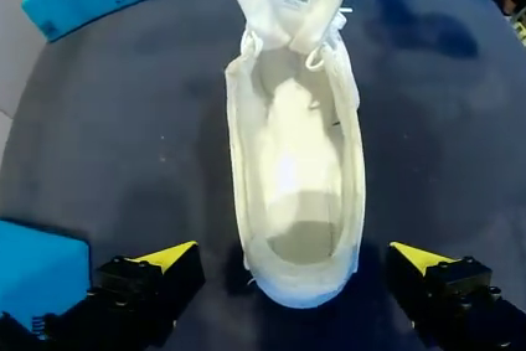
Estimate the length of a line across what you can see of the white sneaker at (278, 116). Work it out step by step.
Physical size ≈ 7.2 cm
Endpoints: (227, 120), (358, 110)
Size in pixels = √((358 - 227)² + (120 - 110)²) = 131 px
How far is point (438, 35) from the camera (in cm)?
29.5
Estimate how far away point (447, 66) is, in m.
0.273
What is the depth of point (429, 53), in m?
0.281
